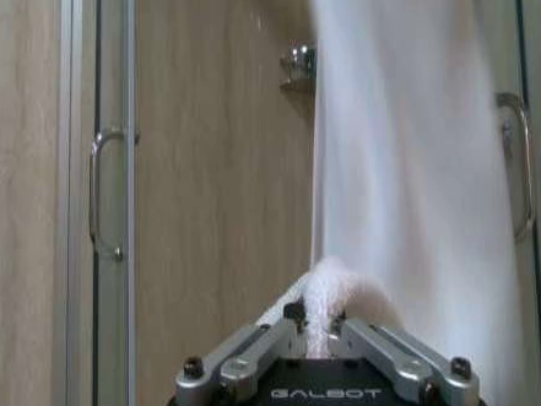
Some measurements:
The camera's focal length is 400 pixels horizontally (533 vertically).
Q: What's the distance from my viewpoint to pixel (237, 239)?
A: Approximately 121.6 centimetres
Q: Pixel (212, 268) is how far from pixel (237, 239)?
A: Approximately 10.0 centimetres
Q: How far away from the viewer does pixel (263, 125) sit?
A: Approximately 129.5 centimetres
Q: depth from camera for pixel (98, 114)
A: Approximately 66.7 centimetres
Q: how far between pixel (178, 97) and pixel (263, 125)
A: Approximately 28.6 centimetres
